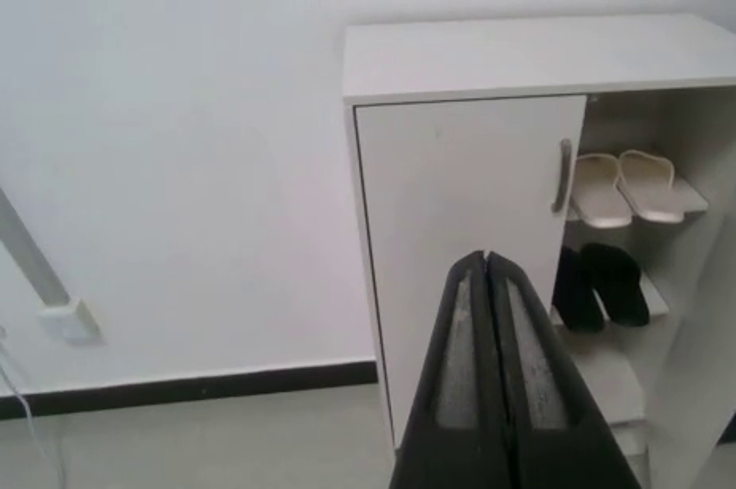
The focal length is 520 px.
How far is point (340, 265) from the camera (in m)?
0.902
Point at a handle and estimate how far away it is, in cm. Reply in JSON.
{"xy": [566, 143], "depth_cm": 51.5}
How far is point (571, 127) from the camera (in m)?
0.510
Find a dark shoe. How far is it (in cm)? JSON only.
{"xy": [609, 264], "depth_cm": 86.1}
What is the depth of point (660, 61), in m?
0.533
